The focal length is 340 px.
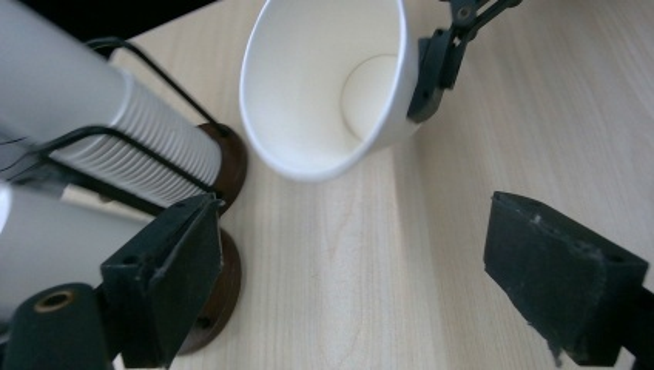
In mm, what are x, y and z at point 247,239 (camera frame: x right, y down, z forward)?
(-64, 44, 270)

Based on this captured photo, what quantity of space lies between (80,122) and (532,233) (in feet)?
0.765

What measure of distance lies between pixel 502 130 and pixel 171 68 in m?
0.370

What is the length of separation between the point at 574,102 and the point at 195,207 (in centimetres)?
24.8

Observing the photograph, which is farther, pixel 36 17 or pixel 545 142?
pixel 545 142

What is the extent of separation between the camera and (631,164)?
0.195m

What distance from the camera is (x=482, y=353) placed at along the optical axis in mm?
185

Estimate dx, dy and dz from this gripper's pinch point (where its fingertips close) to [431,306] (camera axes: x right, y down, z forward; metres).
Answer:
(0.054, 0.066, 0.090)

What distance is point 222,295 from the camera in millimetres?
245

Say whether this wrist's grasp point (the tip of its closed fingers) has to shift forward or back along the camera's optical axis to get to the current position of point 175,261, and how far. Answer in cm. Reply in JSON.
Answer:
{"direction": "back", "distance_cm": 4.4}

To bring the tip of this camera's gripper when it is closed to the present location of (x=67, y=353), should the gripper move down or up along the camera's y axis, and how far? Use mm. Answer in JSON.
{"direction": "down", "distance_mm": 17}

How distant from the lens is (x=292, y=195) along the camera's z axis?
271mm

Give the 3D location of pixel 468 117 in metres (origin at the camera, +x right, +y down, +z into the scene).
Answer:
(0.103, -0.049, 0.244)

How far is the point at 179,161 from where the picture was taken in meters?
0.254

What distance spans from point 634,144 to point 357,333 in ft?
0.670

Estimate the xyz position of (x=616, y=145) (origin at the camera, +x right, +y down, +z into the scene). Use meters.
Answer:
(0.176, -0.024, 0.202)

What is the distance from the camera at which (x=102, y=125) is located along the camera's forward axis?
19.2cm

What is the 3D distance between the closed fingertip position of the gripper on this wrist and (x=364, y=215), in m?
0.131

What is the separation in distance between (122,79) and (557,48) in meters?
0.304

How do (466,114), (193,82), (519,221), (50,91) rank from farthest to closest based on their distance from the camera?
(193,82)
(466,114)
(50,91)
(519,221)

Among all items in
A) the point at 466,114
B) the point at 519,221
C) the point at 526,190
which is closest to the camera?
the point at 519,221

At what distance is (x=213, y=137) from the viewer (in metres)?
0.312

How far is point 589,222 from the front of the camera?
7.53 inches

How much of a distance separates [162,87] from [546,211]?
1.386ft

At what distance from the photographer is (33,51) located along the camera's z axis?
0.175 metres

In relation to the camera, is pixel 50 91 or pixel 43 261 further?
pixel 50 91

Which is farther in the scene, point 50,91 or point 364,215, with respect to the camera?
point 364,215
